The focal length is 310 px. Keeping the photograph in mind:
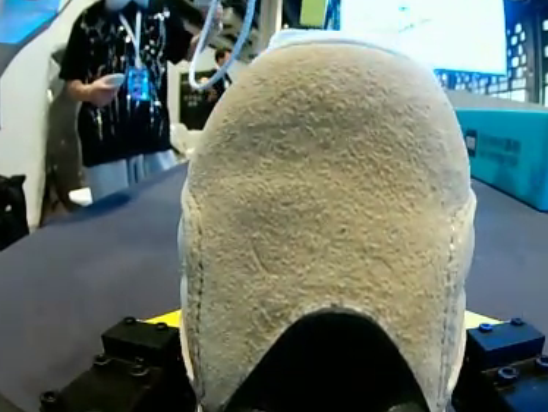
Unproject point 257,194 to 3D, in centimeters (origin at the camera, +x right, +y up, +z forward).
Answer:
(-0.4, 0.2, 6.5)

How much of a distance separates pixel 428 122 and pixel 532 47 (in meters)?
6.859

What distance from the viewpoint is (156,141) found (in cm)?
108.6

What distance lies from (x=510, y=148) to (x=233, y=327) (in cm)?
51.2

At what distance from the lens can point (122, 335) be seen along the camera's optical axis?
0.262ft

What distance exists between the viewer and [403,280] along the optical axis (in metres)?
0.057

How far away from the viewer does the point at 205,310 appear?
0.219 ft

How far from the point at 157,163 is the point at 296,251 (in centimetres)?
116.8

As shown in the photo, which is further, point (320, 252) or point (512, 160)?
point (512, 160)

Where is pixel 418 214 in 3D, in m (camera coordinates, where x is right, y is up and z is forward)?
(0.030, -0.002, 0.059)

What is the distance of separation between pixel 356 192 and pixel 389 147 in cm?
1.2

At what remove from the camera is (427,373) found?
5.7 cm

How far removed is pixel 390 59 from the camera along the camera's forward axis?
61mm

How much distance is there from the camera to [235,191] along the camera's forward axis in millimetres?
66

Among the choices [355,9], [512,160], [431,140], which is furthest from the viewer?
[355,9]

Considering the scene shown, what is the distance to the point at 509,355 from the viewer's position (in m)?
0.059

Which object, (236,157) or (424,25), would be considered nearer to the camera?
(236,157)

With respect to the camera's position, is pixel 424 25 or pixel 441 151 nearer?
pixel 441 151

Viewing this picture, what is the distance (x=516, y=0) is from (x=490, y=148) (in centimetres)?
666.4

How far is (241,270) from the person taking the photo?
6.4 centimetres

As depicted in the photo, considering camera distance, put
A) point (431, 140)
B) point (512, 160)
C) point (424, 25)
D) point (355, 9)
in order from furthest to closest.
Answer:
1. point (355, 9)
2. point (424, 25)
3. point (512, 160)
4. point (431, 140)

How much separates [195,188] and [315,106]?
0.109 feet

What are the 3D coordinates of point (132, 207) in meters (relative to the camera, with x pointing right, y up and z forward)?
(-0.187, -0.004, 0.377)
